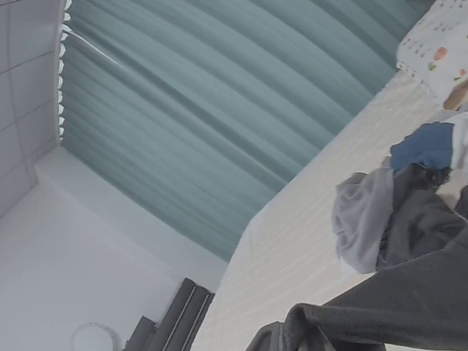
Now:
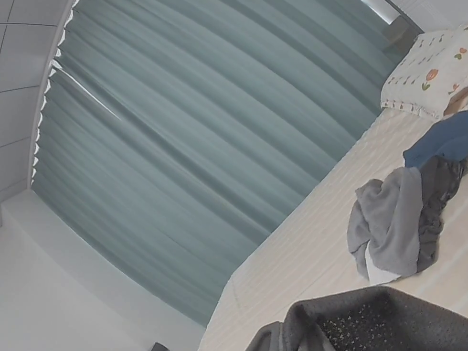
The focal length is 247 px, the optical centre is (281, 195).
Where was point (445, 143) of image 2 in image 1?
[424, 153]
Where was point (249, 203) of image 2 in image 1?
[266, 153]
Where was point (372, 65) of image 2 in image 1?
[394, 14]
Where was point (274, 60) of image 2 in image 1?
[287, 10]
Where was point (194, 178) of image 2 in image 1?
[212, 130]
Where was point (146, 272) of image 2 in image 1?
[174, 215]
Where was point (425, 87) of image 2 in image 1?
[431, 66]
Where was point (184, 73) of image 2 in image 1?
[194, 28]
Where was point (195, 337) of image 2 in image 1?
[220, 273]
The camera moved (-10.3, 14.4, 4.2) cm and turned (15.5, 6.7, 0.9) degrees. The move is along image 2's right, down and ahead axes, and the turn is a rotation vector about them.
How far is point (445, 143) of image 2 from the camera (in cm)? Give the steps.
In image 1: (424, 153)
Lens distortion: too large to triangulate
Estimated depth ≈ 44.6 cm
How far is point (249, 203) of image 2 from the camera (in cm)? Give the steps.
In image 1: (266, 153)
Lens distortion: small
With the camera's turn undone = (266, 153) rotated by (-15.5, -6.7, -0.9) degrees = (237, 221)
Disparity in y = 221 − 203 = 18 px
Pixels from centre = 221 − 195 = 26 px
Depth = (focal length × move down − pixels from centre × move ahead) / disparity = (247 × 14.4 − 26 × 4.2) / 18 = (3556.8 − 109.2) / 18 = 3447.6 / 18 = 191.5 cm
